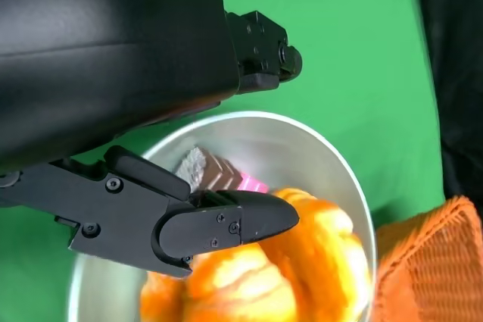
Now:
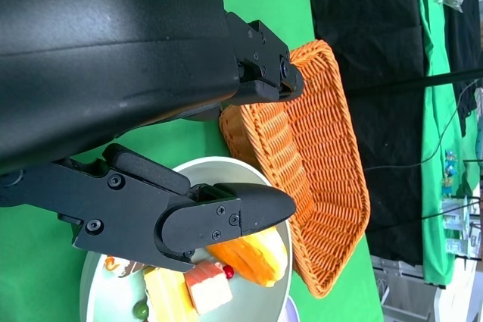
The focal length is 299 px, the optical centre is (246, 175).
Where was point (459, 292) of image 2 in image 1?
out of view
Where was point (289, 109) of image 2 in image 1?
[409, 256]
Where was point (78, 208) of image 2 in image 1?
on the gripper
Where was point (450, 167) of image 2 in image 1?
out of view
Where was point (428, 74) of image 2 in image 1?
out of view
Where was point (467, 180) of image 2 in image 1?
out of view
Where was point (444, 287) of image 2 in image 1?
out of view
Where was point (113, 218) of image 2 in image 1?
on the gripper
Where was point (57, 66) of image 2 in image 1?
on the gripper
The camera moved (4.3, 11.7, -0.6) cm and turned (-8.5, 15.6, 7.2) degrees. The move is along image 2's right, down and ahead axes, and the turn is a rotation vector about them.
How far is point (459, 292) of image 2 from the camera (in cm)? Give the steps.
Same point in image 1: out of view, so can't triangulate
Estimated depth: about 124.6 cm
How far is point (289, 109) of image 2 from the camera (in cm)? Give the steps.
Same point in image 1: (409, 256)
Lens distortion: small
Without the rotation = (409, 256) rotated by (8.5, -15.6, -7.2) degrees = (318, 191)
Disparity in y = 191 - 109 = 82 px
Pixels from centre = 191 - 175 = 16 px
Depth = (focal length * move down - pixels from centre * move ahead) / disparity = (299 * 11.7 - 16 * (-0.6)) / 82 = (3498.3 - (-9.6)) / 82 = 3507.9 / 82 = 42.8 cm
